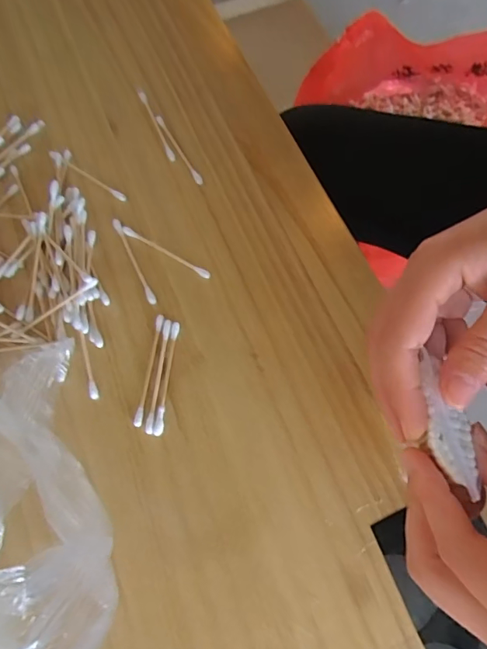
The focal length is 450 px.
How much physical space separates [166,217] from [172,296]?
6.3cm

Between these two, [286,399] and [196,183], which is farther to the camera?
[196,183]

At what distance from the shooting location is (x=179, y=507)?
258 millimetres

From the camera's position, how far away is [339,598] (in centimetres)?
24.1

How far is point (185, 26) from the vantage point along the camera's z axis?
39.4 centimetres

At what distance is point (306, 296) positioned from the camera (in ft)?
0.997

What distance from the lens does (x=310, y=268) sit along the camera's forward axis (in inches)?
12.26

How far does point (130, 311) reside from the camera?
1.000 feet

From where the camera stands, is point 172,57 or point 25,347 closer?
point 25,347

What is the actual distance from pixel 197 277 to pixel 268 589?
194 mm

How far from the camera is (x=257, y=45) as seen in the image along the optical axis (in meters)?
1.177

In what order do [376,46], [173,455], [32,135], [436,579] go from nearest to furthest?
1. [436,579]
2. [173,455]
3. [32,135]
4. [376,46]

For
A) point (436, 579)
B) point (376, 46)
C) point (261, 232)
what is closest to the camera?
point (436, 579)

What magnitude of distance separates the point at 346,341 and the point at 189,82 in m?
0.251

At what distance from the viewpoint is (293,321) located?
29.8 cm

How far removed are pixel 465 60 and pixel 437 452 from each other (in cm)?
77.3

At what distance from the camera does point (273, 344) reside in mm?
292

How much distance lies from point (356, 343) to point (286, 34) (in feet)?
3.881

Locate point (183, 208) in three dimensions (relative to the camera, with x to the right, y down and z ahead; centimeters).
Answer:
(-4.4, -8.5, 33.0)

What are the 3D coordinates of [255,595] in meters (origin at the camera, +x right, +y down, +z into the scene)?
(0.007, 0.148, 0.242)

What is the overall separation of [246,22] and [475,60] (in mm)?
631

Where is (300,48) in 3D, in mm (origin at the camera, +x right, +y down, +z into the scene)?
(153, -746, 1217)
